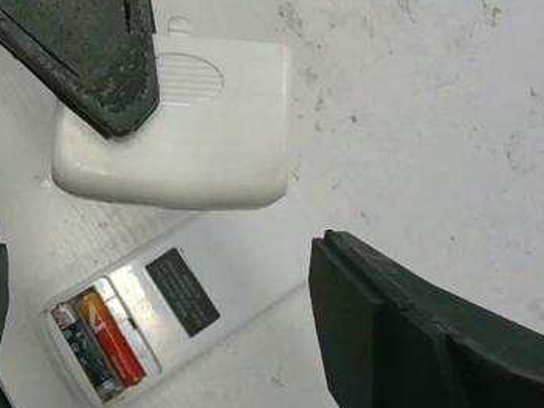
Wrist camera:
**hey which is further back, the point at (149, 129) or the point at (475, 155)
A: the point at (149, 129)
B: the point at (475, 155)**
B

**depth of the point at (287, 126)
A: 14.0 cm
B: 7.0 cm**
A

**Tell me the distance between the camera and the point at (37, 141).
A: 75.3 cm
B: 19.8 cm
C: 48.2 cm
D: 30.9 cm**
D

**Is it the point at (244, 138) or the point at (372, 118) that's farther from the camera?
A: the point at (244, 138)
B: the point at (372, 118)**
B

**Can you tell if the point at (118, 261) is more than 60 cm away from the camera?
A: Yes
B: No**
B

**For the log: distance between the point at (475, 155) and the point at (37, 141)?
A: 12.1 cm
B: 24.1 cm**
B

